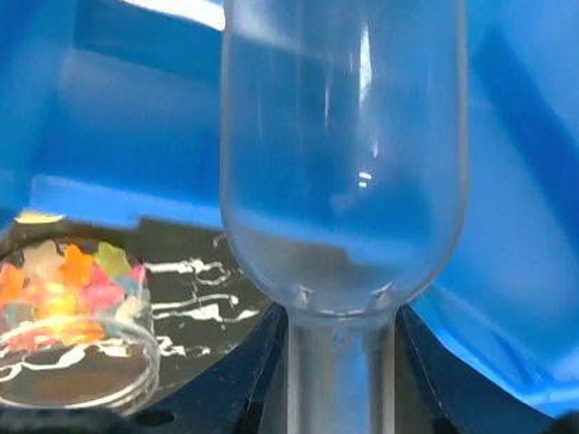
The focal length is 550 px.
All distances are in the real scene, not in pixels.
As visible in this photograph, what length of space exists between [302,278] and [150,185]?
7.5 cm

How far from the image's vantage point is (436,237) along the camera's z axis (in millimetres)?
127

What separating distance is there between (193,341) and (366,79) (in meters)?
0.296

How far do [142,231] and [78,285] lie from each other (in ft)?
0.139

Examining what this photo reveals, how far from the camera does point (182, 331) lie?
1.231ft

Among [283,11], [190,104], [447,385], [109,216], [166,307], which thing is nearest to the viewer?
[447,385]

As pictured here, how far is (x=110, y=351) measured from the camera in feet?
1.198

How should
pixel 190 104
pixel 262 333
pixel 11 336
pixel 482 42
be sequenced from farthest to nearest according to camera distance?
pixel 11 336, pixel 482 42, pixel 190 104, pixel 262 333

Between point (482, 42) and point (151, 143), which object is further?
point (482, 42)

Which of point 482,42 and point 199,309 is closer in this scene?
point 482,42

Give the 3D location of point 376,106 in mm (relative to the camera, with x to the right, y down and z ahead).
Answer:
(21, -26, 129)

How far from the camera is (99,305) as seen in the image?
28.4 cm

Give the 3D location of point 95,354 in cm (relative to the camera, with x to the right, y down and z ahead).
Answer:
(-12.3, 8.8, 36.3)

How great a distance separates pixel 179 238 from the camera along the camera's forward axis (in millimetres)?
314

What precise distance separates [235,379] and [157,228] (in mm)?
227

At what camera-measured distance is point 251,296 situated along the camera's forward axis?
14.59 inches

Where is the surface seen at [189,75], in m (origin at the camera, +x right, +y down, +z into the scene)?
(-0.038, -0.054, 0.217)

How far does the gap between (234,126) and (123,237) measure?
0.186m

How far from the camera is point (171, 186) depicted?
0.180 m

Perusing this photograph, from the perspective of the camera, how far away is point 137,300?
0.305m

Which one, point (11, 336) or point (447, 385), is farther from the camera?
point (11, 336)

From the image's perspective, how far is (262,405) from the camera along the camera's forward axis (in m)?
0.089

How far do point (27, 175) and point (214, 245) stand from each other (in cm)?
17.1
